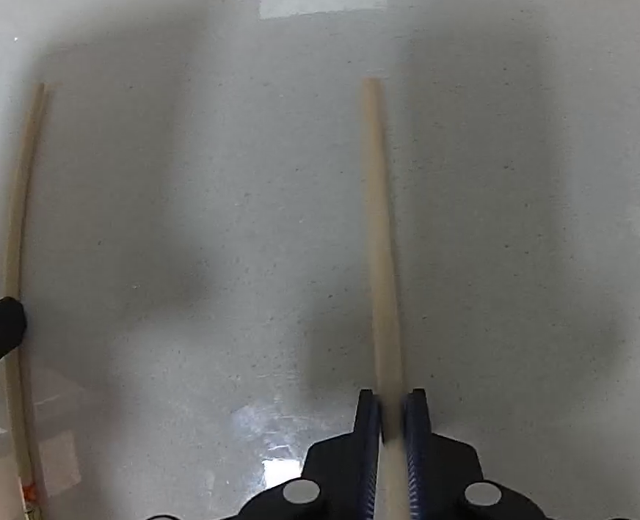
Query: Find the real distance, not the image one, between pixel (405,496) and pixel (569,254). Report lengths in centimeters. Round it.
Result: 9 cm
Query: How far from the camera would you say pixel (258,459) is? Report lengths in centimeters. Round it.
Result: 13 cm
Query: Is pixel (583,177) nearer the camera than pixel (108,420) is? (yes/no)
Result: yes
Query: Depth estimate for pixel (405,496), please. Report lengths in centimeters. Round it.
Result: 12 cm
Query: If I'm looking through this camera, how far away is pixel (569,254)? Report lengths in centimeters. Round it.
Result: 12 cm
